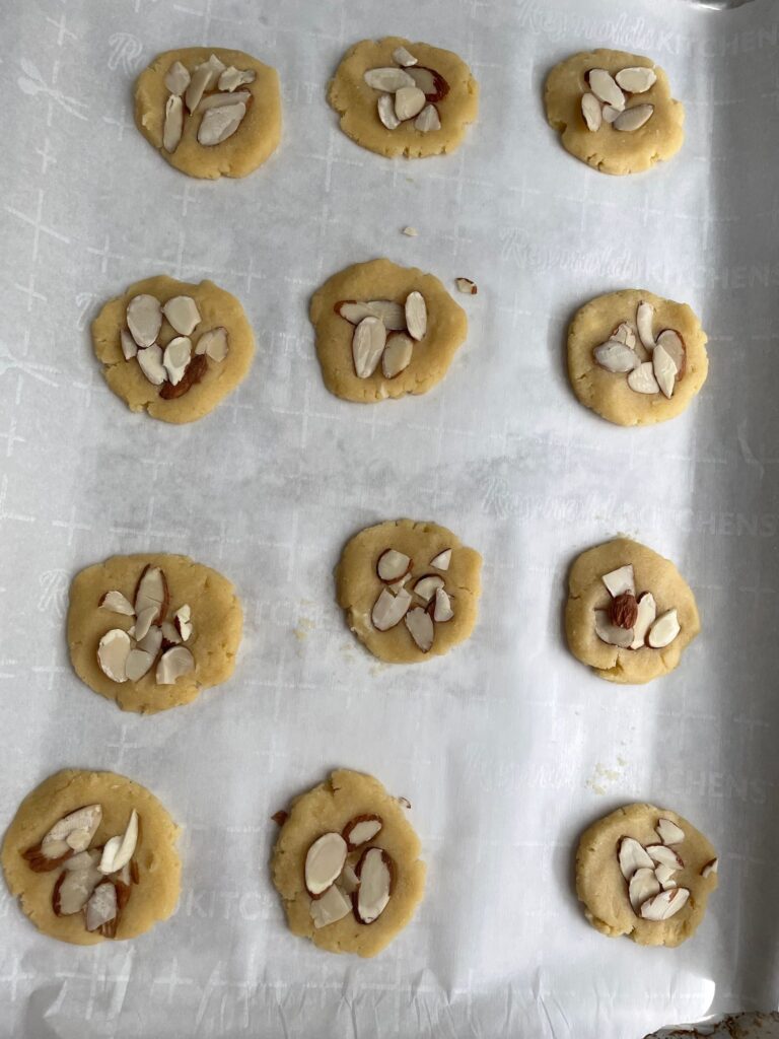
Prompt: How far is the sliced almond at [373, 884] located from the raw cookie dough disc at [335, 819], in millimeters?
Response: That's roughly 22 millimeters.

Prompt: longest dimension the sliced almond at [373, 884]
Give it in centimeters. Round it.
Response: About 2 centimeters.

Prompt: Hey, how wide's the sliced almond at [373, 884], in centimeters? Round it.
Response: Around 1 centimeter, I'd say.

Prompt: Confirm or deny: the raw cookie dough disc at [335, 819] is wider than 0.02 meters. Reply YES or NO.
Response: YES

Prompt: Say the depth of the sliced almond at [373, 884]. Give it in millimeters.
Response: 409 millimeters.

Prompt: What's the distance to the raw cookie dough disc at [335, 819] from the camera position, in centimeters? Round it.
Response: The camera is 41 centimeters from the raw cookie dough disc at [335, 819].

